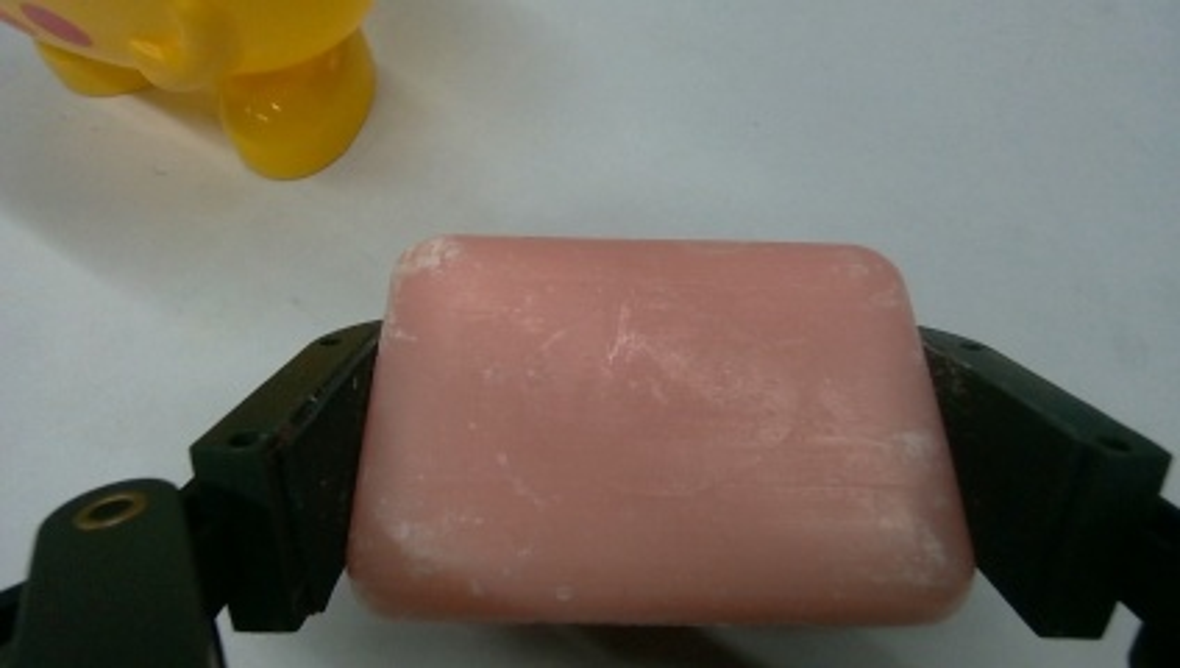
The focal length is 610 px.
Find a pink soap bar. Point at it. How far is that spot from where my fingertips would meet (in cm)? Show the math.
Where the fingertips would meet: pixel (636, 368), depth ≈ 11.2 cm
Pink soap bar: pixel (658, 457), depth ≈ 7.2 cm
Ahead = object depth − fingertip depth = 7.2 − 11.2 = -4.0 cm
Right of the fingertips ≈ -0.1 cm
Down from the fingertips ≈ 0.8 cm
Straight-line distance = √(ahead² + right² + down²) = √((-4.0)² + (-0.1)² + 0.8²) = 4.1 cm
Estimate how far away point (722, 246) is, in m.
0.087
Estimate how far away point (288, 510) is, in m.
0.066
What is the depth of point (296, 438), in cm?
6.6
